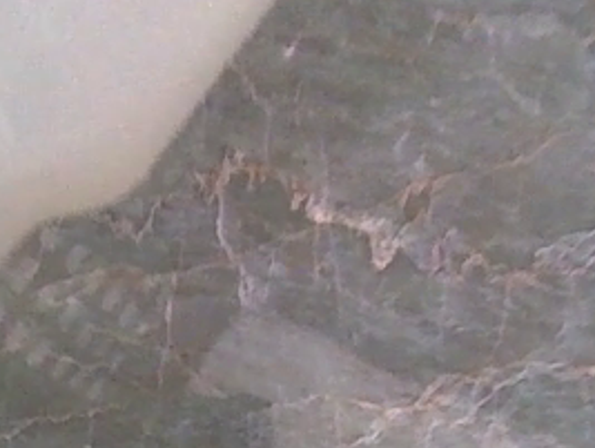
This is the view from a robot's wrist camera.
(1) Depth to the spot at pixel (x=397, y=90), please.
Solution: 16.9 cm
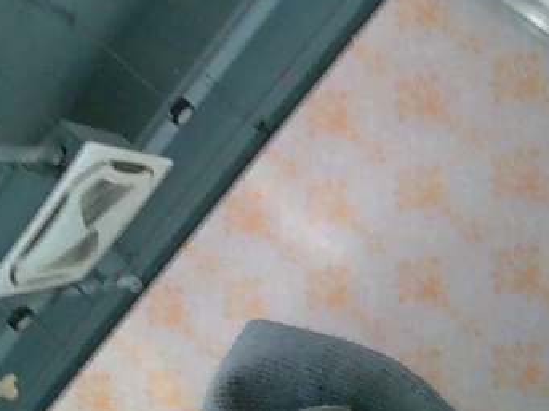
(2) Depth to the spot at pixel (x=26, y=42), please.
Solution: 298.0 cm
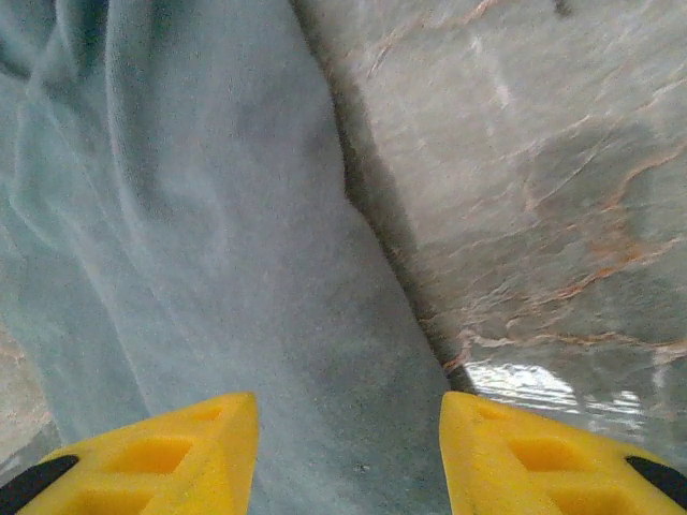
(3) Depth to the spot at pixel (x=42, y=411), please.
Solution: 25.7 cm
